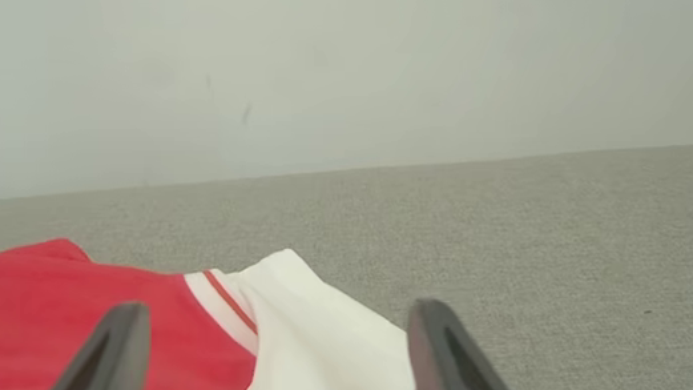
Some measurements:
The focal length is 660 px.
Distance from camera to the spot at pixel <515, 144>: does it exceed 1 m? no
